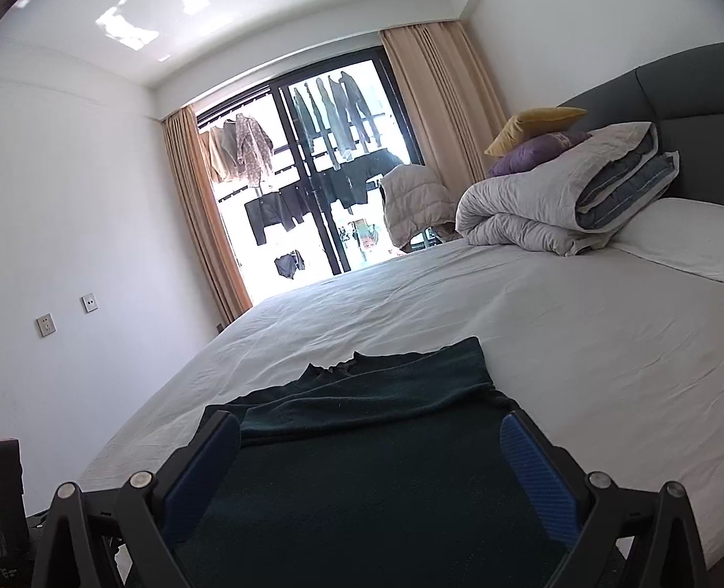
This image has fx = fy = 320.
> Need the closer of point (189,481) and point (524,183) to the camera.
point (189,481)
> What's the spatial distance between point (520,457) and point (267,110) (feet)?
11.9 ft
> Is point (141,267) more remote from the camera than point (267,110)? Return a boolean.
false
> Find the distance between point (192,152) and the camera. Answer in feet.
7.4 ft
